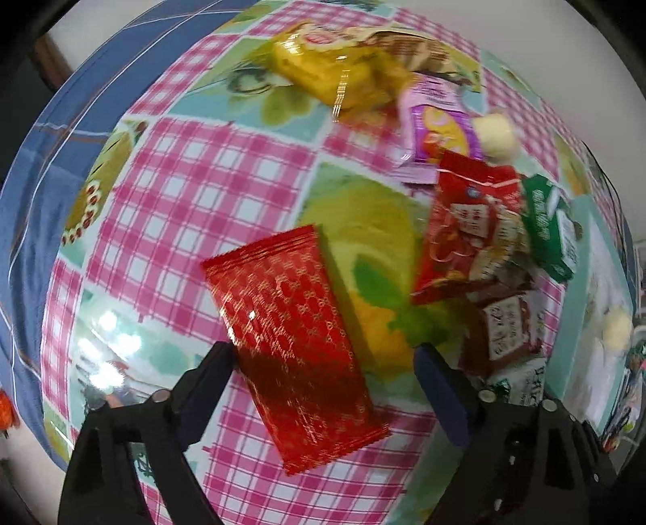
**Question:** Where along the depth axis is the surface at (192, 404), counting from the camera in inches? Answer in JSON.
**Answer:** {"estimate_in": 2.6}

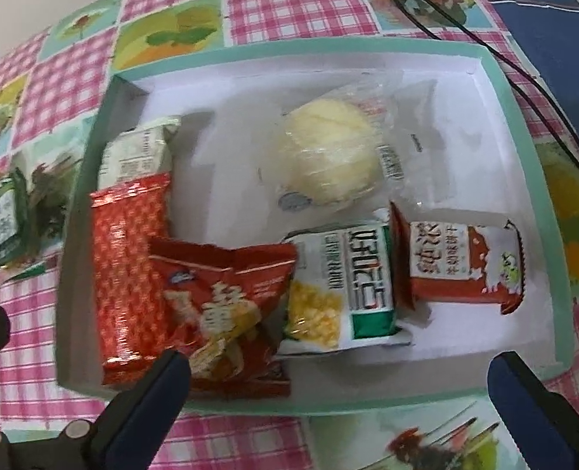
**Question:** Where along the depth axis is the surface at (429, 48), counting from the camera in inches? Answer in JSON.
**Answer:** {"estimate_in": 8.7}

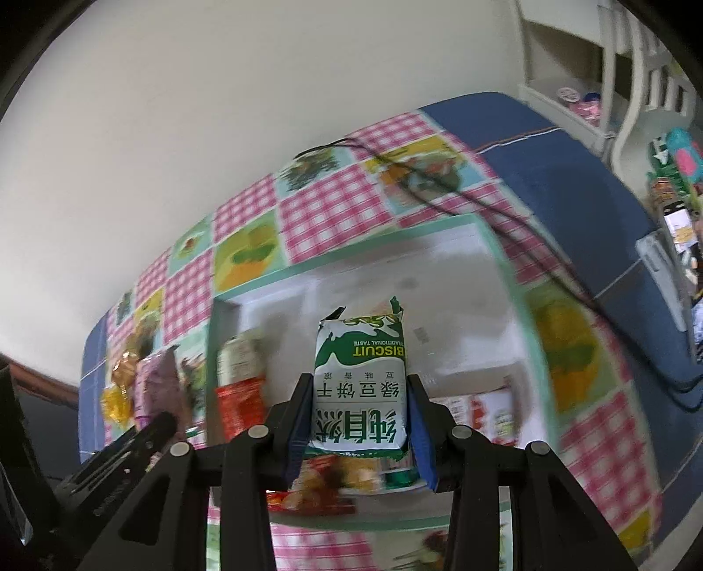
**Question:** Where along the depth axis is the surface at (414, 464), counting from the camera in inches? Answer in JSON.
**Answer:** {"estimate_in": 6.0}

